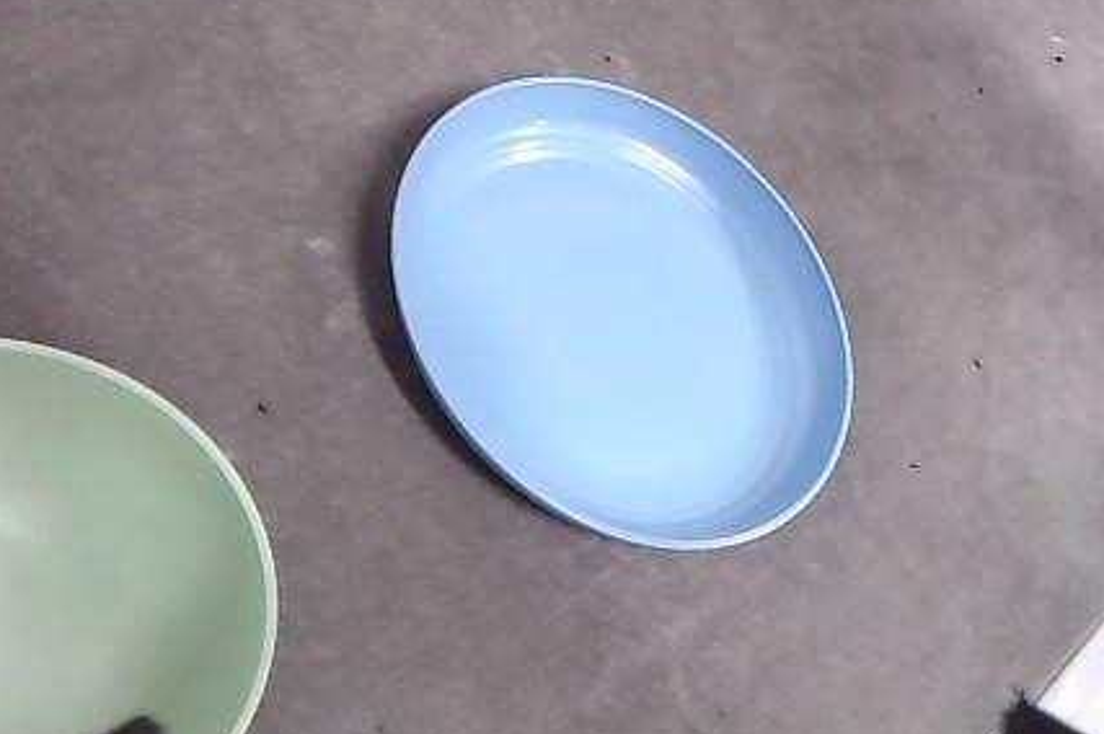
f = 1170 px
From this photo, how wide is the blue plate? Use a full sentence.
The breadth of the blue plate is about 7.8in.
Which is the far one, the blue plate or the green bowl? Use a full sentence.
Depth comparison of the blue plate and the green bowl: the farther is the blue plate.
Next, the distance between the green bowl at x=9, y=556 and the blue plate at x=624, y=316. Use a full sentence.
The blue plate at x=624, y=316 lies at a distance from the green bowl at x=9, y=556 of about 9.4in.
